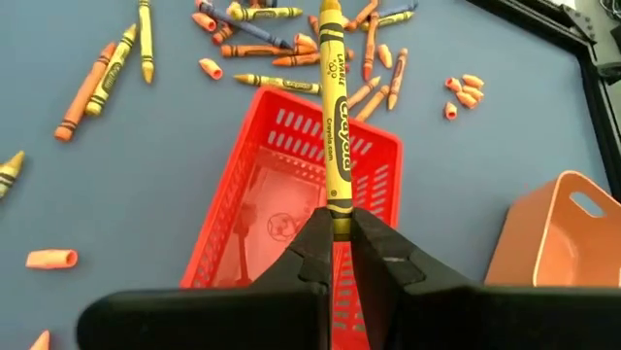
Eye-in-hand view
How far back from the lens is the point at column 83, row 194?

roughly 8.1 in

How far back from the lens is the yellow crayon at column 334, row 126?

roughly 4.2 in

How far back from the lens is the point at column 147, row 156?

roughly 8.9 in

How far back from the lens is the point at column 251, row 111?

roughly 8.0 in

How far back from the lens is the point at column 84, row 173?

roughly 8.3 in

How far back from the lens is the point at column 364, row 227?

roughly 3.4 in

